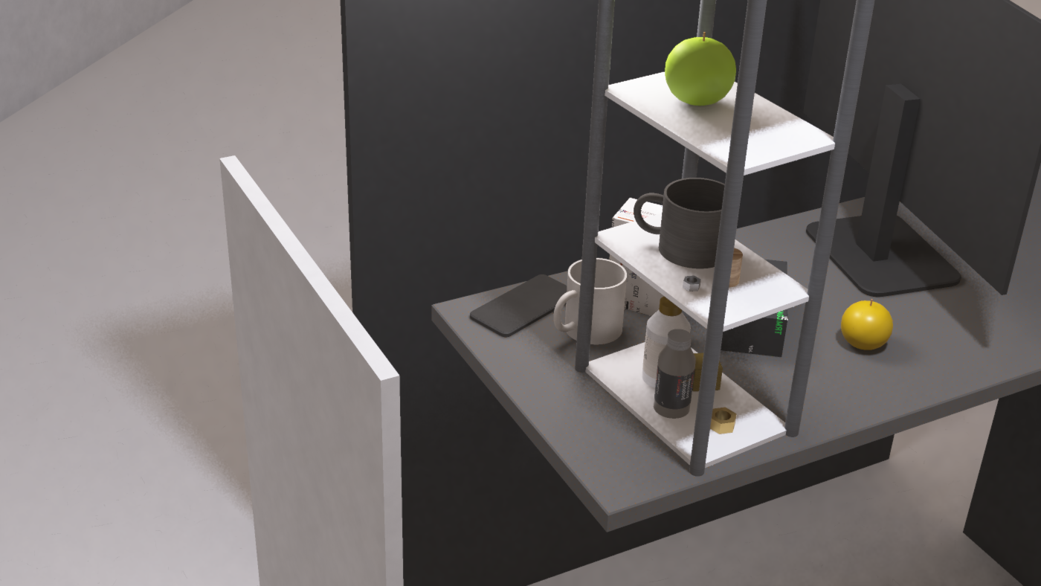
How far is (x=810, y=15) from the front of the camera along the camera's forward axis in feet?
8.070

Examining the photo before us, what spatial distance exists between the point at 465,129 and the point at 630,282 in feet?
1.392

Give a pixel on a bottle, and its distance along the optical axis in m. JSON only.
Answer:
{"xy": [675, 375], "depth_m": 1.756}

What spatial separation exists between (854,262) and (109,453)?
1844 mm

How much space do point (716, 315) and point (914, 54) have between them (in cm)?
65.9

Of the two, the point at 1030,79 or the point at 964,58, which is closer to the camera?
the point at 1030,79

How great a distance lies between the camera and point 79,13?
4.903 m

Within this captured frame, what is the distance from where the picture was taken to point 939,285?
209.2 centimetres

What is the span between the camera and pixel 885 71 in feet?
6.835

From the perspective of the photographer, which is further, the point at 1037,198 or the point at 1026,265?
the point at 1037,198

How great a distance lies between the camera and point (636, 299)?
200.4 cm

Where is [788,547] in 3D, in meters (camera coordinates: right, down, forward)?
(0.577, 0.549, 2.992)

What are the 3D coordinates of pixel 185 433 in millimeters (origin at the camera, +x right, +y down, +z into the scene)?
(-785, 330, 3256)

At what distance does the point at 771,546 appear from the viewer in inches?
117.82

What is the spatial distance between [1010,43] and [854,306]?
405 millimetres

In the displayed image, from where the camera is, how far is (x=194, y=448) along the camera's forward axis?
3.213 m

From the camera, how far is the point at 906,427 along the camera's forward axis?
184.1 cm

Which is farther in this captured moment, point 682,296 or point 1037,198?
point 1037,198
